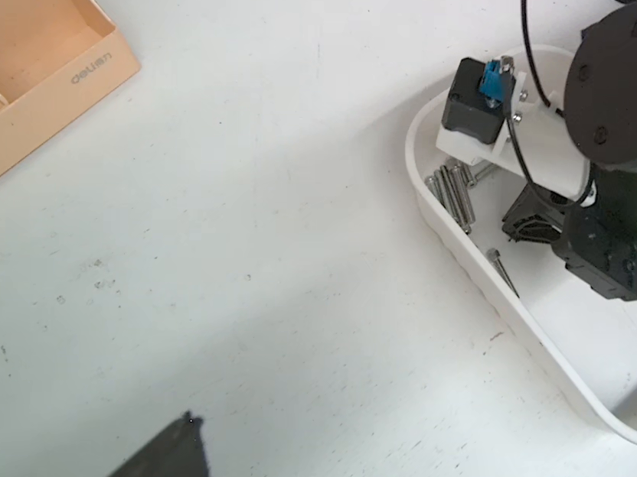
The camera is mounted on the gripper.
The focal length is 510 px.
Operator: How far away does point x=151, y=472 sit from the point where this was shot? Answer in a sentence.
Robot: The depth of point x=151, y=472 is 9.4 centimeters.
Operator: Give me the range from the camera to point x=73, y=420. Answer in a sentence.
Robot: The camera sees point x=73, y=420 at a depth of 36.7 centimeters.
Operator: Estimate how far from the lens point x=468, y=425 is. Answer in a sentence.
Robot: In camera coordinates, point x=468, y=425 has a depth of 32.6 centimeters.
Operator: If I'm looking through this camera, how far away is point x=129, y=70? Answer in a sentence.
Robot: Point x=129, y=70 lies at roughly 44.1 centimeters from the camera.
